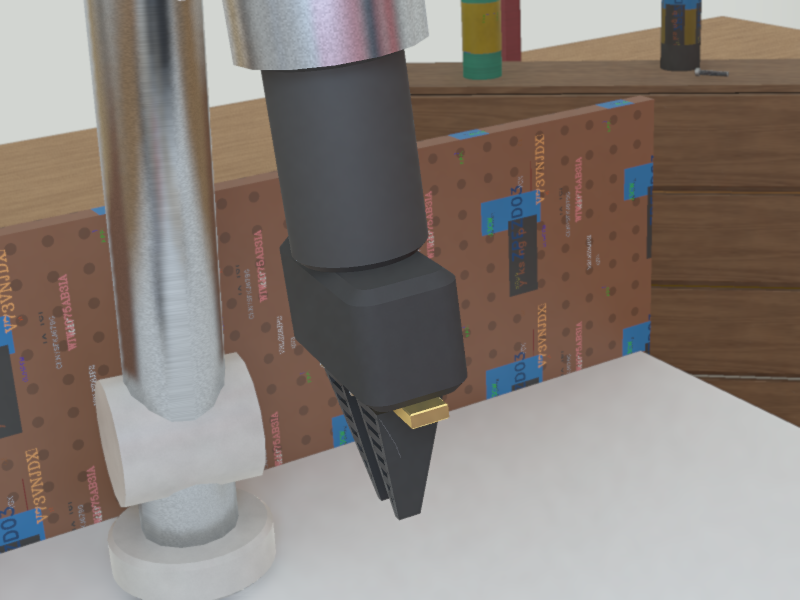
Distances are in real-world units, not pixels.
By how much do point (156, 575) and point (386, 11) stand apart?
62.3cm

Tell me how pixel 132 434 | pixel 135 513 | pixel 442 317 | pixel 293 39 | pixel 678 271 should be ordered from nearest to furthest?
pixel 293 39
pixel 442 317
pixel 132 434
pixel 135 513
pixel 678 271

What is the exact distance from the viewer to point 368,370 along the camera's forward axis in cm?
50.2

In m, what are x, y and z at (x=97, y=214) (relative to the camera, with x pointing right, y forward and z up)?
(-0.228, 1.052, 0.064)

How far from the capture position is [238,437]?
0.990 meters

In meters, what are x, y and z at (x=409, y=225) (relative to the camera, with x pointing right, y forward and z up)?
(0.004, 0.515, 0.028)

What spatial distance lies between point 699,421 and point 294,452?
36.0 centimetres

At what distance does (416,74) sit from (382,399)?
1.713 meters

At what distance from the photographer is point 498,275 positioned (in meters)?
1.267

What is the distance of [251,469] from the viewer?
1.011 m

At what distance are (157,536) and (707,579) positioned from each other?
0.400m

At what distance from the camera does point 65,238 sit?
1.041 m

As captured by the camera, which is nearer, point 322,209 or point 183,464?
point 322,209

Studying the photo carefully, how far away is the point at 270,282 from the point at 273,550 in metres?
0.224

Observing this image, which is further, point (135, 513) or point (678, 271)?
point (678, 271)

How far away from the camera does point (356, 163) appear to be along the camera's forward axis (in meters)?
0.497

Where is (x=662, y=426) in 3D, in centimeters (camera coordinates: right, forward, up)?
(23.2, 123.5, -11.2)

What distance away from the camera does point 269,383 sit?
117.2 centimetres

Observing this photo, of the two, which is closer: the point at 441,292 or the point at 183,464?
the point at 441,292

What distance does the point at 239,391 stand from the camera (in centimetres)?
99.5

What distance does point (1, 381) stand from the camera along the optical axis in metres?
1.048

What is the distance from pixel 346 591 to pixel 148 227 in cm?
30.9

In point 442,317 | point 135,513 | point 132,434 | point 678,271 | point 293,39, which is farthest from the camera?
point 678,271
